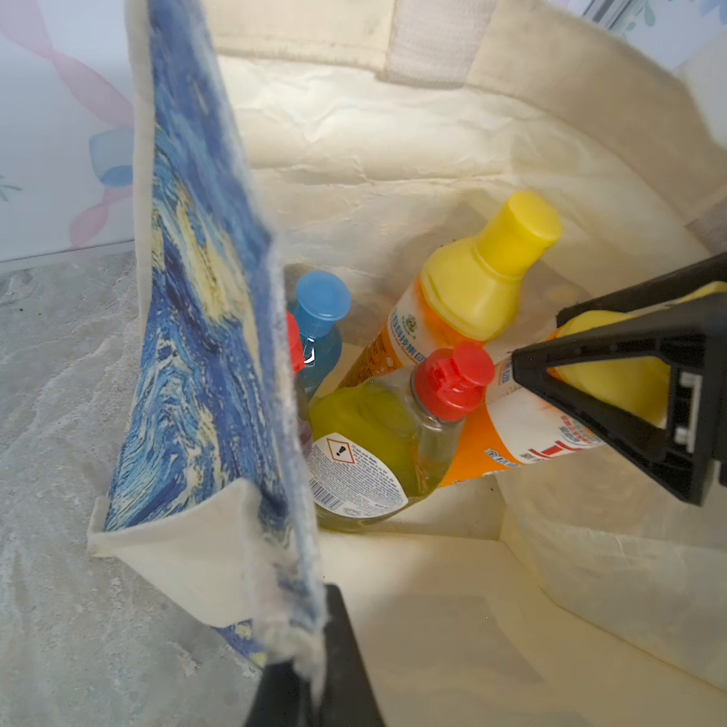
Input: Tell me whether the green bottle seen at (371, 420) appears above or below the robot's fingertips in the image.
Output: above
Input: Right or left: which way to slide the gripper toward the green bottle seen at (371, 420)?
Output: right
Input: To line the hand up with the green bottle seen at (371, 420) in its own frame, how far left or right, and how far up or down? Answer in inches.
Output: 1.2 right, then 1.4 down
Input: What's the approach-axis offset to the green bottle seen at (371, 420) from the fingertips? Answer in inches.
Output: 4.9
